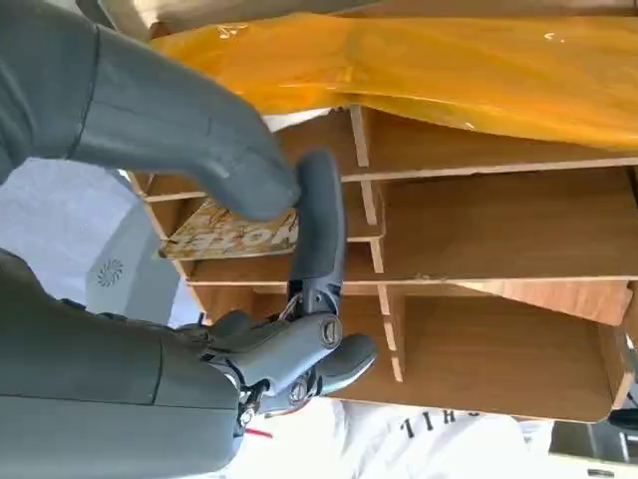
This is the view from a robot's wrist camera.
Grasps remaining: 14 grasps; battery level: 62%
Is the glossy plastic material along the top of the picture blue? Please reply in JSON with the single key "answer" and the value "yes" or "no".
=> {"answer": "no"}
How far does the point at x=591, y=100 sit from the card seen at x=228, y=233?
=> 4.8 inches
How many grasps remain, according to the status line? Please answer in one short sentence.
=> There are 14 grasps remaining.
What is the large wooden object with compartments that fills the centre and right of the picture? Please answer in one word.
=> Shelf
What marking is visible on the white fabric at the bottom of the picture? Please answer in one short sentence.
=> Dark letters are printed on the white fabric.
